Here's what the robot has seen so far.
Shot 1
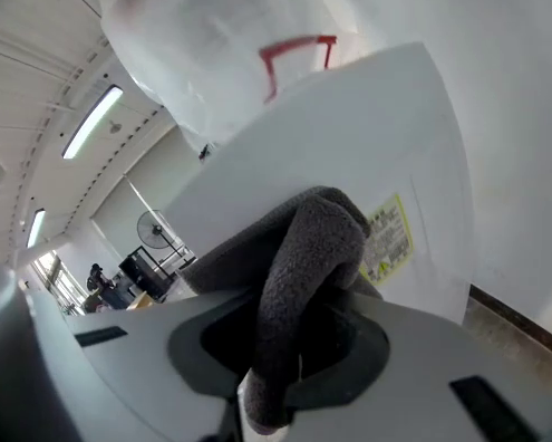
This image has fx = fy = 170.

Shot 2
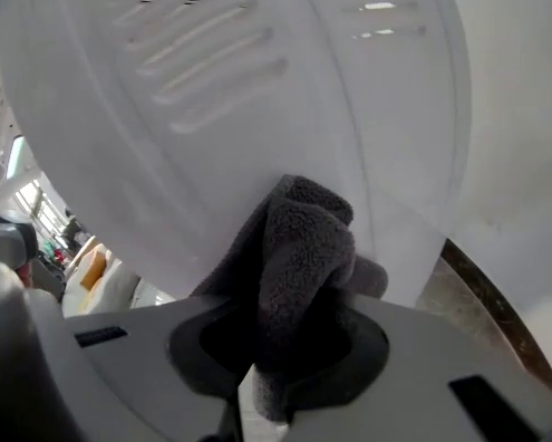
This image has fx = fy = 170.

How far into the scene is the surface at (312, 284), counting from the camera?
8 cm
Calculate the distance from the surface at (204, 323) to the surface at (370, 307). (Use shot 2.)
8 cm
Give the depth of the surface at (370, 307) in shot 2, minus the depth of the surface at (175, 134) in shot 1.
-296 cm
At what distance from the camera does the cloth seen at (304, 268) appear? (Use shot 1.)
8 cm
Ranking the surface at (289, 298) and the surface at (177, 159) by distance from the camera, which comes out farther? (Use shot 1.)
the surface at (177, 159)
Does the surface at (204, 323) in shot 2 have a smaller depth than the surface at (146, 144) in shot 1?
yes
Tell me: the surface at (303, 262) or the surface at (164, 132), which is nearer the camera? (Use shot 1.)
the surface at (303, 262)
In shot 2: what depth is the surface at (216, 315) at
7 cm
